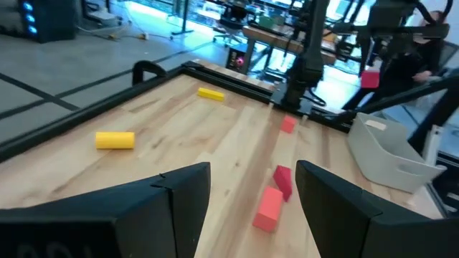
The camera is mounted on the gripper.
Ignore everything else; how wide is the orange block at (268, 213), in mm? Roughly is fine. Around 32mm.
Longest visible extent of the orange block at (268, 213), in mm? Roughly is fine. Around 67mm.
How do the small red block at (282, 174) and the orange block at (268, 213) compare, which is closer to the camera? The orange block.
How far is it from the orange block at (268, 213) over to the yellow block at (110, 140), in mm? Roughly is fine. Around 289mm.
